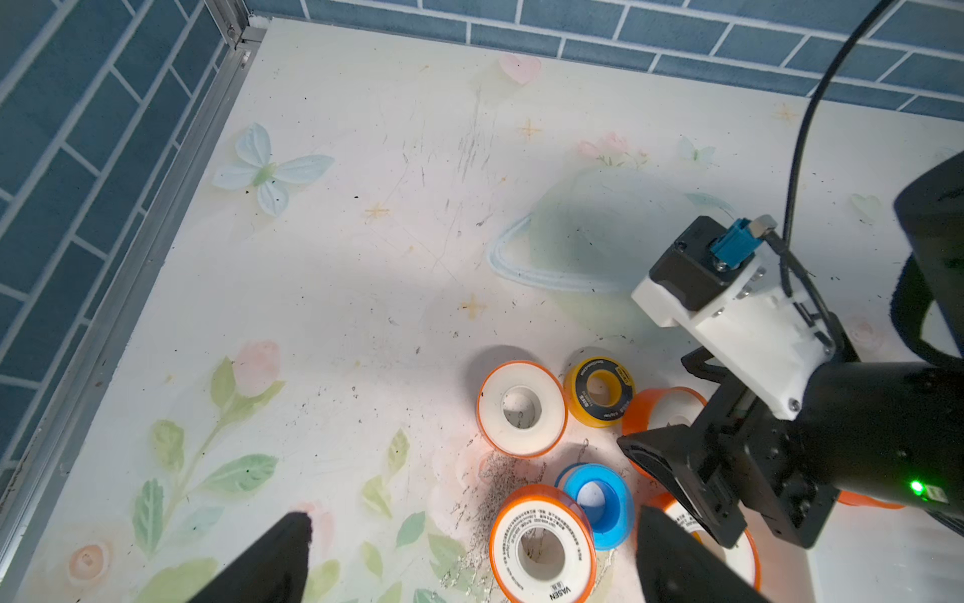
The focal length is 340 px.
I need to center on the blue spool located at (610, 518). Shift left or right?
The answer is right.
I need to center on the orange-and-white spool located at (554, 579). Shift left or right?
The answer is right.
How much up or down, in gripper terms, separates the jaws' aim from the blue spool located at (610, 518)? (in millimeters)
Looks like 153 mm down.
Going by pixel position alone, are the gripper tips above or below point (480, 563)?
In the image, the gripper tips are above point (480, 563).
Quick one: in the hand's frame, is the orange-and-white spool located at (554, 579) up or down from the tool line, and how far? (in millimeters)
In gripper coordinates, the vertical correction needed to align with the orange-and-white spool located at (554, 579) is 157 mm down.
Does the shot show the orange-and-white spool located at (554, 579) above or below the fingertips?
The orange-and-white spool located at (554, 579) appears below the fingertips in the shot.
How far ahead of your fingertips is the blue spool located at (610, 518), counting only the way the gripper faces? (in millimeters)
The blue spool located at (610, 518) is 105 mm ahead.
